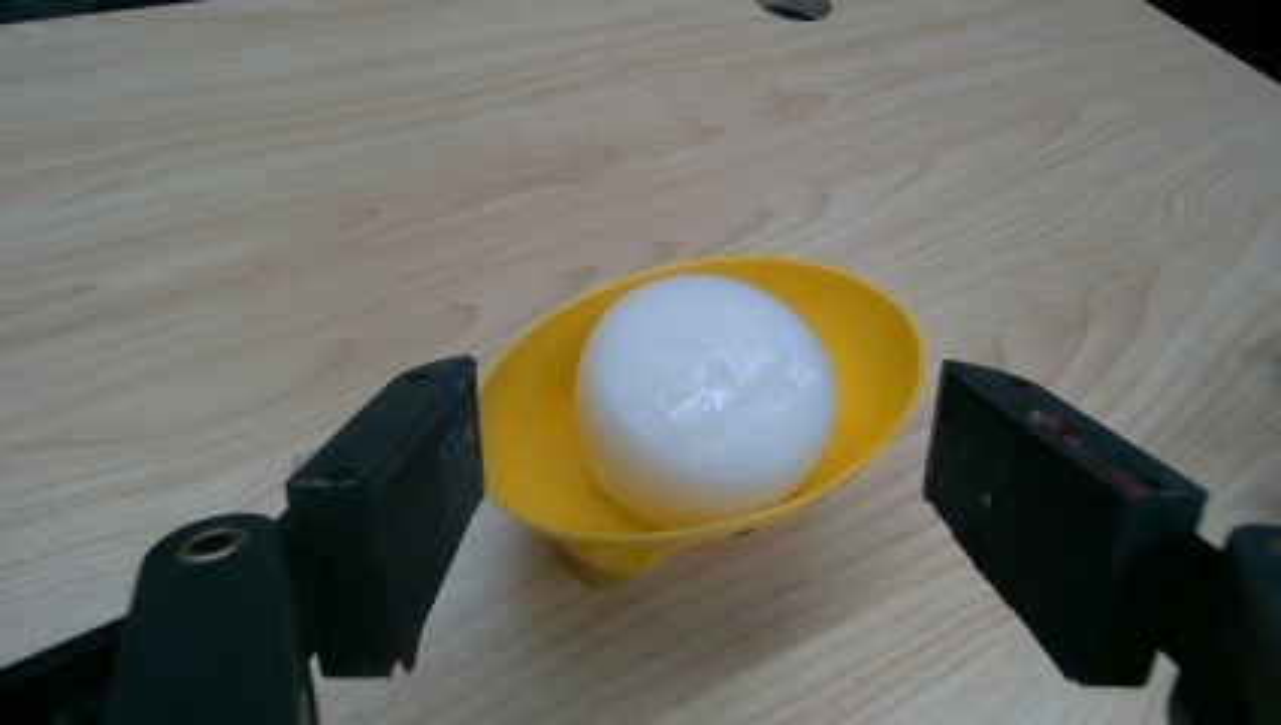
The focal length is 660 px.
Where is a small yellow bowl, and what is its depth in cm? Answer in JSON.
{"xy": [539, 484], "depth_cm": 16.7}
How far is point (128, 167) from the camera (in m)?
0.26
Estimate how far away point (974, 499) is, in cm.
8.8
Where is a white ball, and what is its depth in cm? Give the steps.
Position in the image: (705, 388)
Endpoints: (579, 421), (828, 371)
Size in the image = √((828 − 579)² + (421 − 371)²) = 254 px
True size ≈ 6.3 cm
Depth = focal length × true size ÷ size in the image = 660 × 6.3 ÷ 254 = 16.4 cm
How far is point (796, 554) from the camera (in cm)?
20.2
